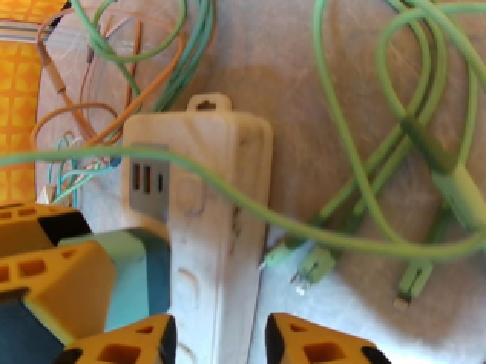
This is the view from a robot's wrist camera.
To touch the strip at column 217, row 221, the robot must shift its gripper 0.3 centimeters to the left, 2.1 centimeters up and 2.6 centimeters forward.
